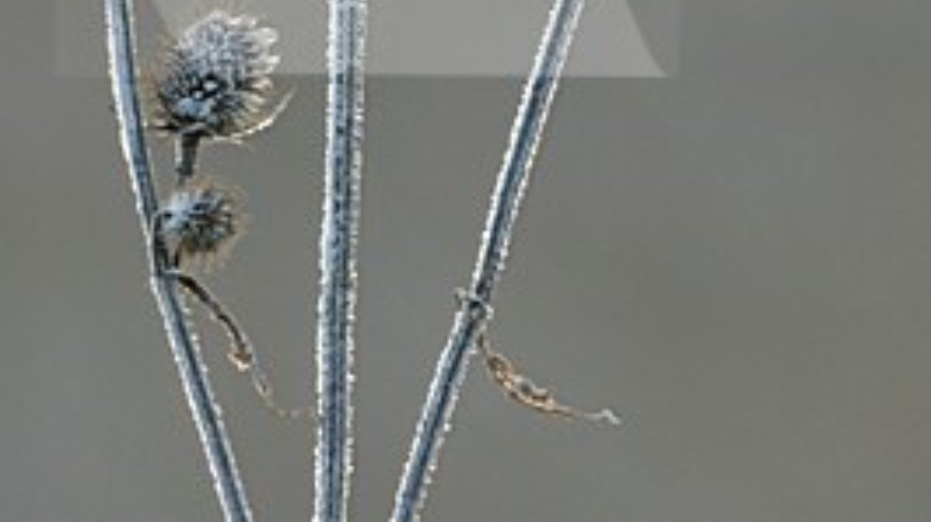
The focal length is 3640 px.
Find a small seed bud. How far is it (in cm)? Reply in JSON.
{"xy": [215, 78], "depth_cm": 88.9}
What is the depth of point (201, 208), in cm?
86.8
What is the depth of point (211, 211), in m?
0.868
